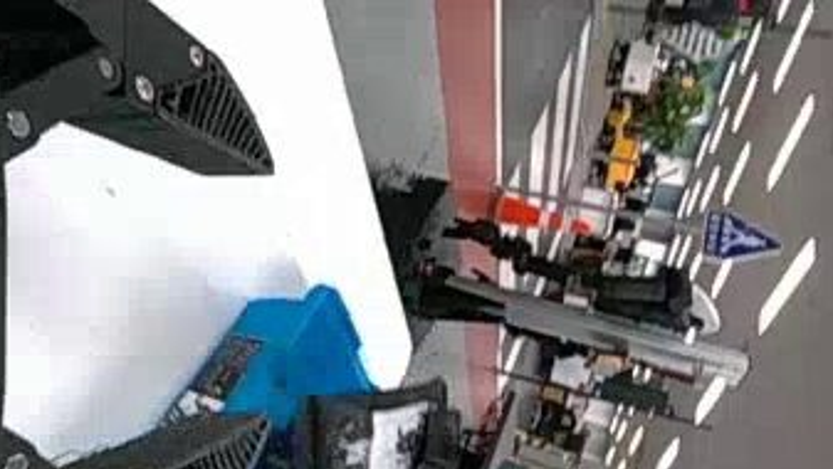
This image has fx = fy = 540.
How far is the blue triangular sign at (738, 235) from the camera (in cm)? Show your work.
Actual span ≈ 42.4 cm
Endpoints: (705, 235), (769, 235)
Apparent span = 769 - 705 = 64 px
Distance from the camera = focal length * actual span / apparent span = 540 * 42.4 / 64 = 357.8 cm
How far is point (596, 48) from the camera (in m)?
6.907
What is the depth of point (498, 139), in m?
3.826
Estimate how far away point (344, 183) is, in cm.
57.4
